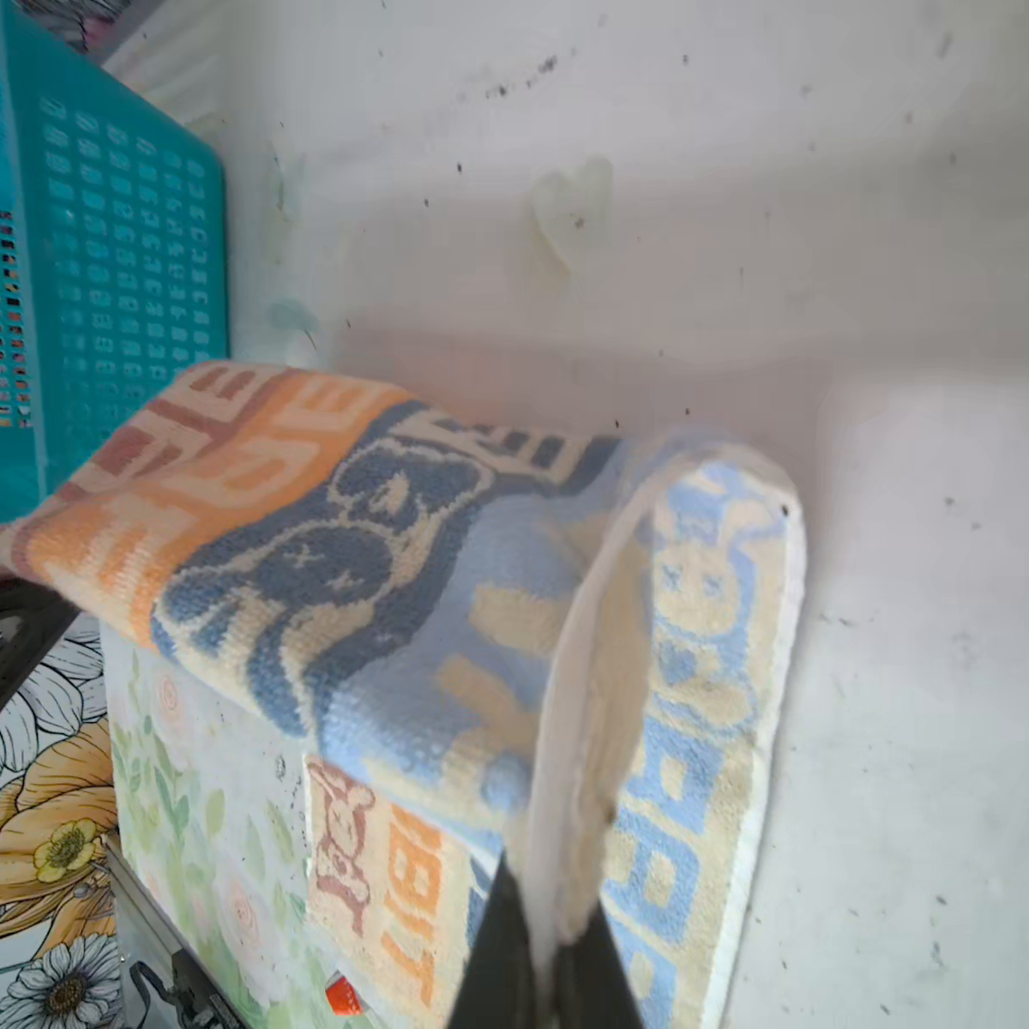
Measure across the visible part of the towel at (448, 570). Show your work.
Physical span ≈ 25.7 cm
Edges: (171, 386), (767, 783)
Apparent span = sqrt((767 - 171)^2 + (783 - 386)^2) = 716 px
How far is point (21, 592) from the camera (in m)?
0.19
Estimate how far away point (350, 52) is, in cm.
26.4
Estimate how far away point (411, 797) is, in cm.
10.7
